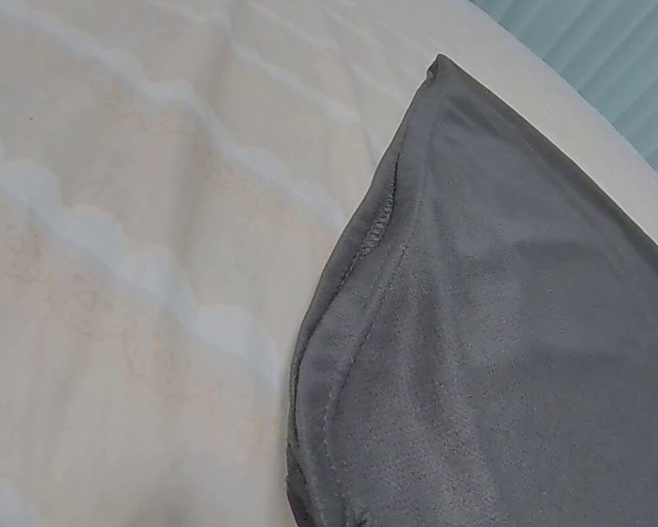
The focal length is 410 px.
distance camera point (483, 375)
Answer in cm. That's 15.1 centimeters.
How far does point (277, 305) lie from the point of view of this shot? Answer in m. That's 0.130 meters.
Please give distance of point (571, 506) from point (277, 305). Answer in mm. 141 millimeters
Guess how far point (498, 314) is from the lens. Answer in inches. Approximately 7.0 inches.
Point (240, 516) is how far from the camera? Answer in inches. 3.4 inches or so.
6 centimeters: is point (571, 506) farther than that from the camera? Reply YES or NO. YES
